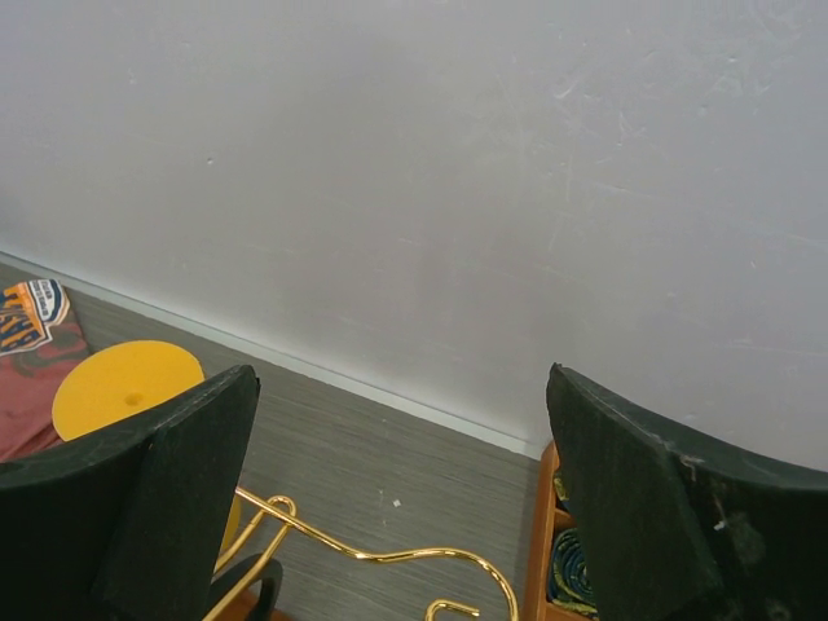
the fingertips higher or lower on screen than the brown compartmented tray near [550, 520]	higher
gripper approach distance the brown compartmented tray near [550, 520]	8 centimetres
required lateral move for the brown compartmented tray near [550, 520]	right
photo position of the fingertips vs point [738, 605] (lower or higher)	higher
